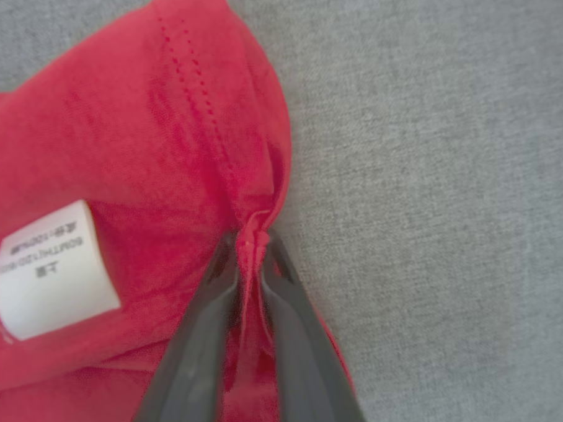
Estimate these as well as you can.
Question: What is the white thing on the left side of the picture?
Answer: A printed fabric label

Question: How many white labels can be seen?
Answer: One

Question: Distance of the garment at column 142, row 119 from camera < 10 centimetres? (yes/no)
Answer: Yes

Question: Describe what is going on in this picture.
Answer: A piece of red fabric, probably a garment, lies on a plain grey surface, with a white printed label showing on it. Two dark gripper fingers reach in from the bottom and pinch a fold of the fabric. The right side of the picture is mostly bare grey surface.

